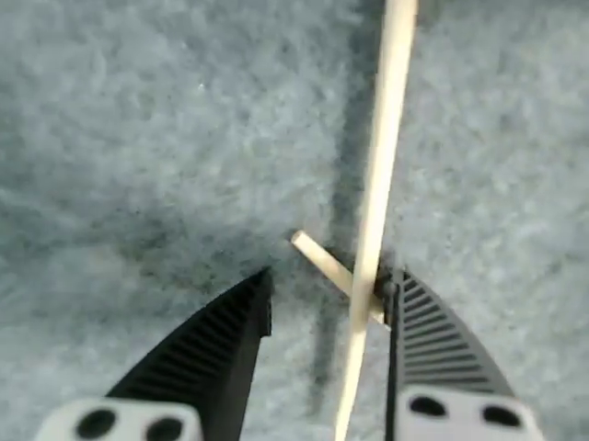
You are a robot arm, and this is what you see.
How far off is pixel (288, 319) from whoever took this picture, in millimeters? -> roughly 120 millimeters
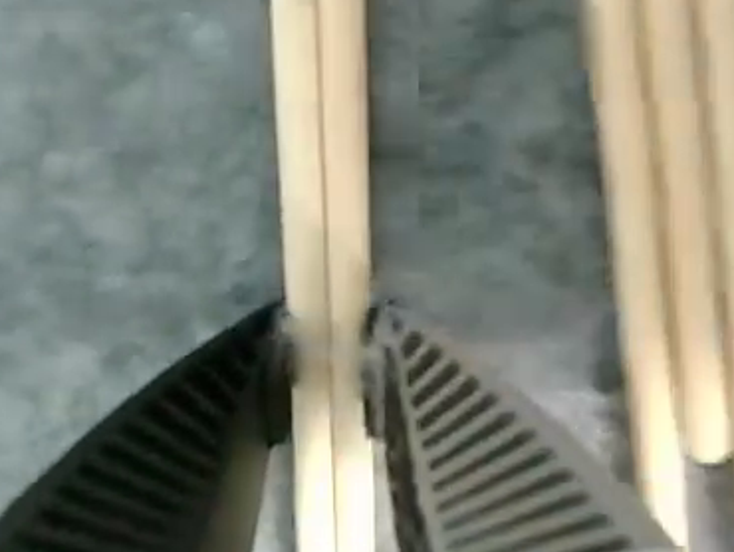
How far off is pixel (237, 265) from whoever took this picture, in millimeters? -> roughly 120 millimeters
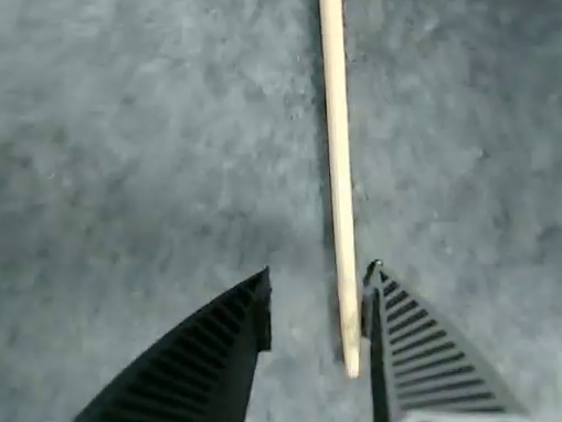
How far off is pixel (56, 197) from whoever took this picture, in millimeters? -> roughly 156 millimeters
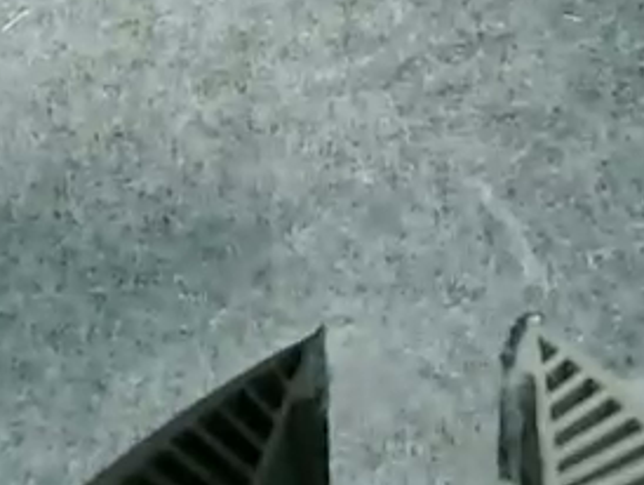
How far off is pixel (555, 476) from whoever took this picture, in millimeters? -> roughly 100 millimeters
